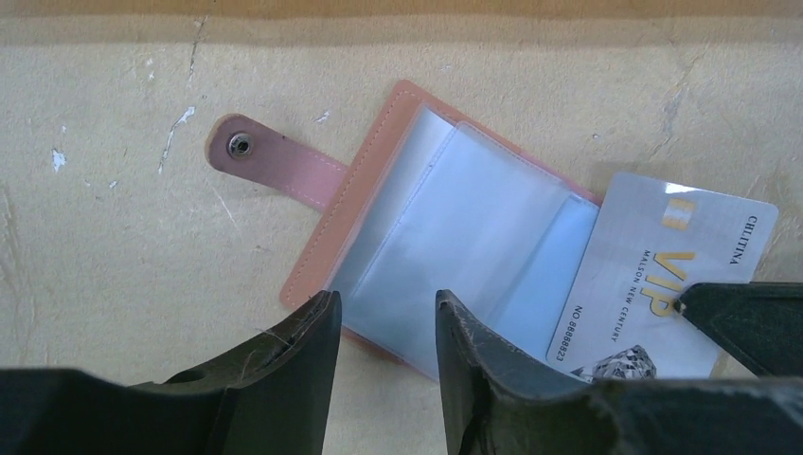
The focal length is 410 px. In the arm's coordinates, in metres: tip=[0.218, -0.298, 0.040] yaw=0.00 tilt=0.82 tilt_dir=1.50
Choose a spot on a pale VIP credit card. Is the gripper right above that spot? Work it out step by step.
Pale VIP credit card: pixel (678, 236)
Going straight down, the gripper lands at: (385, 289)
Error right in the image: about 0.119 m
Error up in the image: about 0.023 m
Image right, in the arm's axes = (cos(yaw), sin(yaw)) = (cos(0.00), sin(0.00)) = (1.000, 0.000)
Image up, in the arm's axes = (-sin(yaw), cos(yaw)) = (0.000, 1.000)
Move = error right * image right + error up * image up = 0.119 * (1.000, 0.000) + 0.023 * (0.000, 1.000) = (0.119, 0.023) m
New position = tip + move = (0.218, -0.298) + (0.119, 0.023) = (0.337, -0.275) m
Length of the move = sqrt(0.119^2 + 0.023^2) = 0.121 m
Lined up (within 0.02 m)? 0.121 >= 0.02, so no
